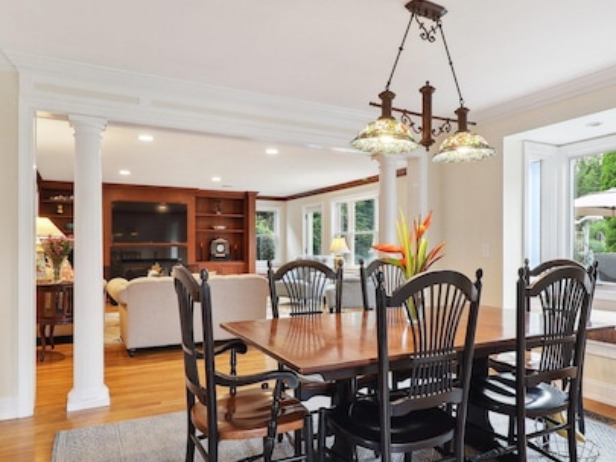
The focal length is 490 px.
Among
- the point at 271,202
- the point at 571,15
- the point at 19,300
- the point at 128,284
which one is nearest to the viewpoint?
the point at 571,15

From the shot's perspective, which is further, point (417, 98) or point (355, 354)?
point (417, 98)

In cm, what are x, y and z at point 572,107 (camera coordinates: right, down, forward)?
(202, -94, 372)

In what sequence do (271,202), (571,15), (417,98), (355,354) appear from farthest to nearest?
(271,202) → (417,98) → (571,15) → (355,354)

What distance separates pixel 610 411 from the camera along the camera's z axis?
3.26 m

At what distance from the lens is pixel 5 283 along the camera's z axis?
3.22 meters

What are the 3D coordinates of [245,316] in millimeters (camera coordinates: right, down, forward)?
(-712, 997, 5579)

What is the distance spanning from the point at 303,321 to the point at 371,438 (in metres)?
0.94

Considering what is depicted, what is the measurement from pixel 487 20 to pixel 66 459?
10.7ft

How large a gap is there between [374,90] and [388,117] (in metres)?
1.51

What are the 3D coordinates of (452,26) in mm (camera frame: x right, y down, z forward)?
(804, -1128, 2748)

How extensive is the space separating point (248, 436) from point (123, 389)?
2.41 metres

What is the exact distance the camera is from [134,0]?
2.54m

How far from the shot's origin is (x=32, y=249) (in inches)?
130

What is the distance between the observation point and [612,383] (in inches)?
134

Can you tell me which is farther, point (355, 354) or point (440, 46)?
point (440, 46)

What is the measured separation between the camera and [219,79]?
3.65 m

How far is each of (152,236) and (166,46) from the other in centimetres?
719

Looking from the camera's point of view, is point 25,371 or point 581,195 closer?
point 25,371

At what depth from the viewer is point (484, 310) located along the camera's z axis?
9.86ft

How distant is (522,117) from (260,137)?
7.23 feet

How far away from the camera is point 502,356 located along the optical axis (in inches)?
156

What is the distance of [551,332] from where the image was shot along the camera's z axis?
84.5 inches
